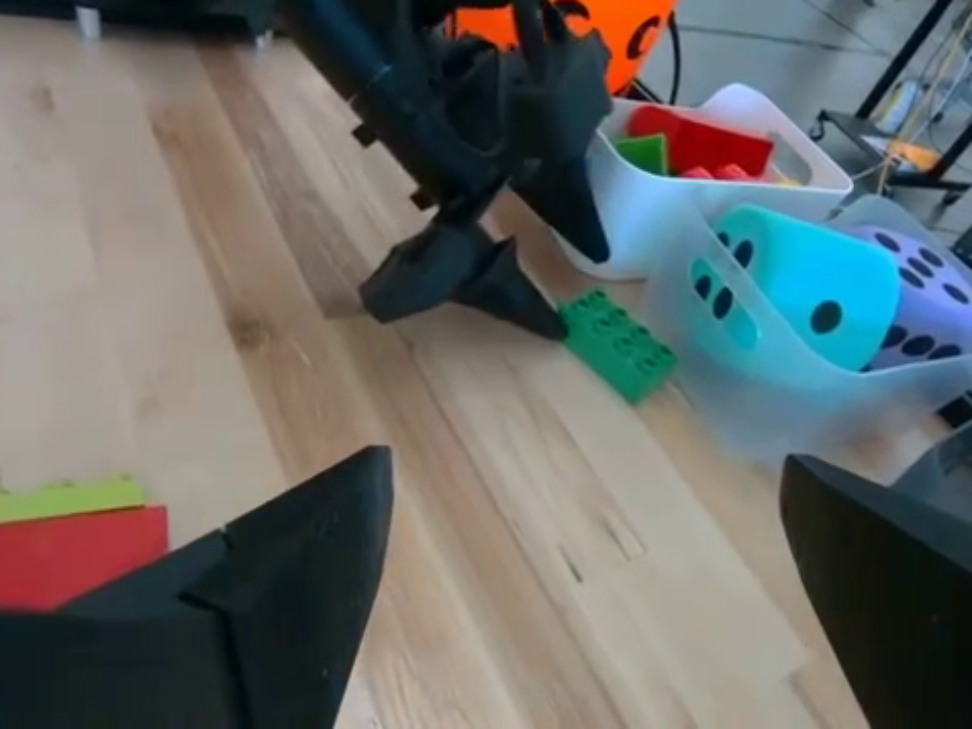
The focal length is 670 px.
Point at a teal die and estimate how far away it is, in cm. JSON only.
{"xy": [823, 276], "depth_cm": 32.0}
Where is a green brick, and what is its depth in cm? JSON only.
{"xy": [629, 358], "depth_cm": 34.7}
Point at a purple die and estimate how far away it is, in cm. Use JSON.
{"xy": [938, 319], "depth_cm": 35.4}
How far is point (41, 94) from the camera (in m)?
0.36
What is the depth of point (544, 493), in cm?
29.5
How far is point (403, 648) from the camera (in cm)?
23.1
